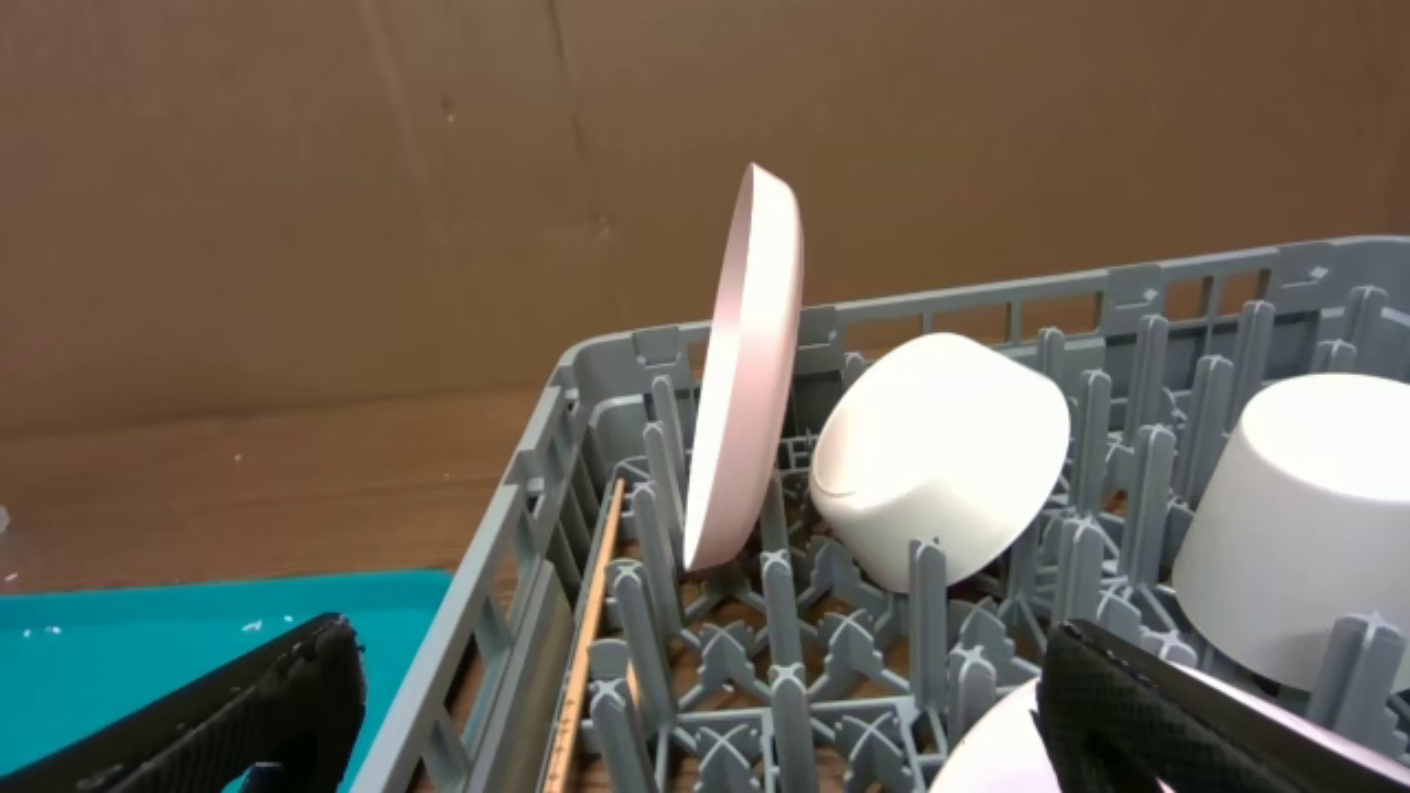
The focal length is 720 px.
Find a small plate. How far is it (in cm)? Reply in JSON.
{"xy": [761, 276], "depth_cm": 24.5}
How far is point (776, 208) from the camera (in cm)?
26.4
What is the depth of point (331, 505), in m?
0.516
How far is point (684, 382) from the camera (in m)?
0.446
